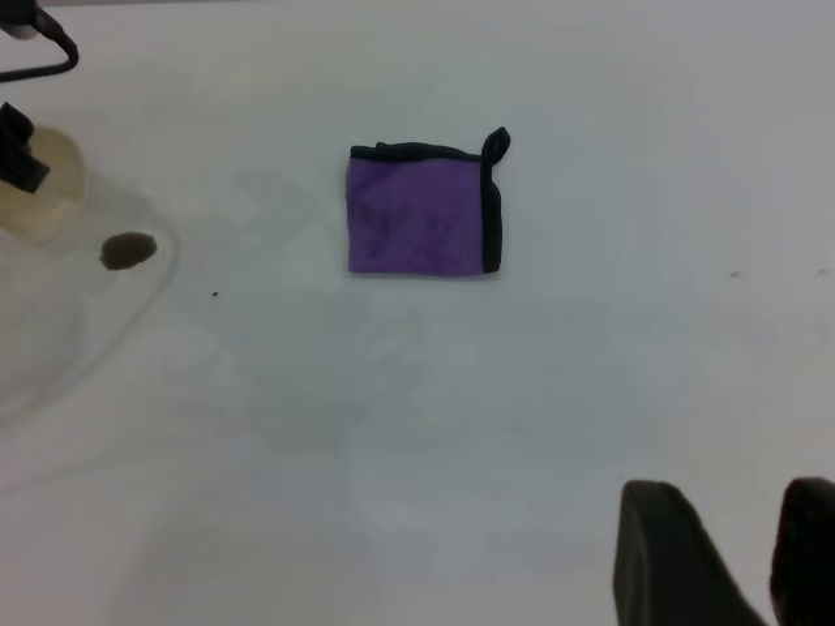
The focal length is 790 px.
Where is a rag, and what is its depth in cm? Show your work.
Location: (420, 215)
Edges: (346, 202), (500, 202)
Apparent size = 500 - 346 = 154 px
Real size ≈ 11.8 cm
Depth = focal length · real size / apparent size = 790 · 11.8 / 154 = 60.5 cm
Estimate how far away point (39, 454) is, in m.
0.523
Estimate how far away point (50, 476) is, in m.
0.515
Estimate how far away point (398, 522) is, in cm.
48.5
